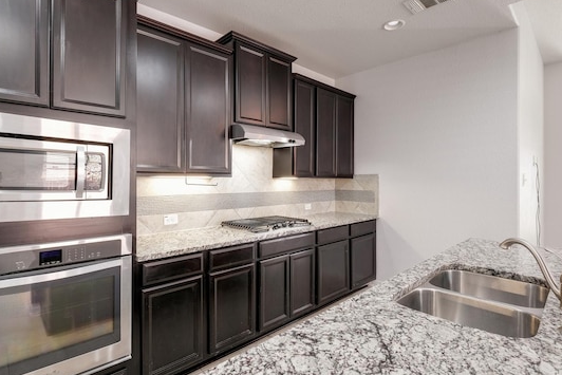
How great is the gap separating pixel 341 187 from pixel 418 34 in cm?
210

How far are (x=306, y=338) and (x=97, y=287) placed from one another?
1.35 metres

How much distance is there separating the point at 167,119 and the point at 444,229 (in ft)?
10.2

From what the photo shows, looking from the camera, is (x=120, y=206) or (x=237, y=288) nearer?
(x=120, y=206)

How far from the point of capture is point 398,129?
370 cm

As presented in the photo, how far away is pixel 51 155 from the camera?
1.47 meters

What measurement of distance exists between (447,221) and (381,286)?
2485mm

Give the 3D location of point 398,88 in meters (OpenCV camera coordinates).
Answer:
(1.46, -1.24, 3.68)

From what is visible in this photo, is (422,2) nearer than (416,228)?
Yes

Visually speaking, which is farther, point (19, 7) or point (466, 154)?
point (466, 154)

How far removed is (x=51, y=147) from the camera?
1.46 metres

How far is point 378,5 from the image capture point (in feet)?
7.91

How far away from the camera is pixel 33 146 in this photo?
1.40m

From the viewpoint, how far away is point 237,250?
232 cm

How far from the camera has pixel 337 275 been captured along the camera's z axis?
11.0 ft

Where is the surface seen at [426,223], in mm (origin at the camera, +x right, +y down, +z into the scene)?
(1682, 415, 3499)

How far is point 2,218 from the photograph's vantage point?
1.32 meters

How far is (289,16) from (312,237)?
2097 millimetres

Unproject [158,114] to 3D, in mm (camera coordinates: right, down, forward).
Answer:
(-930, -554, 2147)

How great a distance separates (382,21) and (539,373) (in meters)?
2.78

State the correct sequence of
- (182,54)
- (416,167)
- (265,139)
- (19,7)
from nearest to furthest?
(19,7), (182,54), (265,139), (416,167)

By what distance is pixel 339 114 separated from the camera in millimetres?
3850

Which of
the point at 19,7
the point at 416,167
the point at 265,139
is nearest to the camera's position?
the point at 19,7
